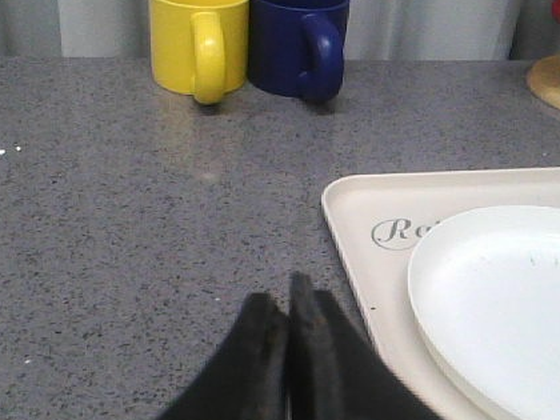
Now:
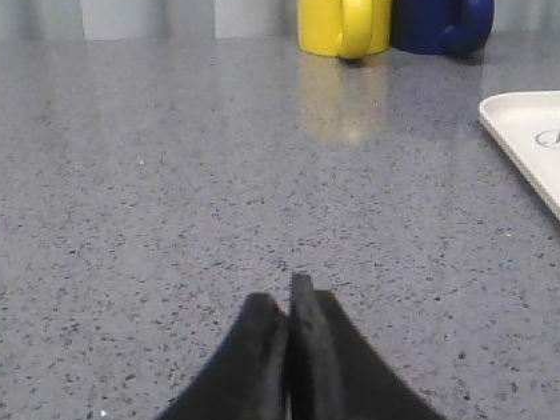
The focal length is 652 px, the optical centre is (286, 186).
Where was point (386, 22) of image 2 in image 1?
[241, 60]
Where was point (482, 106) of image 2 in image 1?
[324, 193]
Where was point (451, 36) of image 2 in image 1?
[305, 82]
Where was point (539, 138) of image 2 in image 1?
[374, 232]
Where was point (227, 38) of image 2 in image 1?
[75, 57]
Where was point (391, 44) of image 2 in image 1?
[247, 79]
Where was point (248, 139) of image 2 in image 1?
[90, 233]
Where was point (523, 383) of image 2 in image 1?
out of view
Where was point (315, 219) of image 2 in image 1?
[151, 363]
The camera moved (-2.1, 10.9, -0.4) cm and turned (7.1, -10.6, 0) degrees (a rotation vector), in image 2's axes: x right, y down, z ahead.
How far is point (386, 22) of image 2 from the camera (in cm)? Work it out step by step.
In image 1: (241, 60)
Lens distortion: small
With the camera's turn undone = (241, 60) rotated by (-7.1, 10.6, 0) degrees = (362, 142)
Parallax in y = 142 - 22 = 120 px
Pixels from centre = 142 - 186 = -44 px
Depth = (focal length × move down - pixels from centre × move ahead) / parallax = (652 × 10.9 - (-44) × (-0.4)) / 120 = (7106.8 - 17.6) / 120 = 7089.2 / 120 = 59.1 cm
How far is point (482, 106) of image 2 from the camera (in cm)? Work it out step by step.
In image 1: (324, 193)
Lens distortion: small
With the camera's turn undone = (324, 193) rotated by (-7.1, 10.6, 0) degrees = (449, 276)
Parallax in y = 276 - 106 = 170 px
Pixels from centre = 276 - 186 = 90 px
Depth = (focal length × move down - pixels from centre × move ahead) / parallax = (652 × 10.9 - 90 × (-0.4)) / 170 = (7106.8 - (-36)) / 170 = 7142.8 / 170 = 42.0 cm
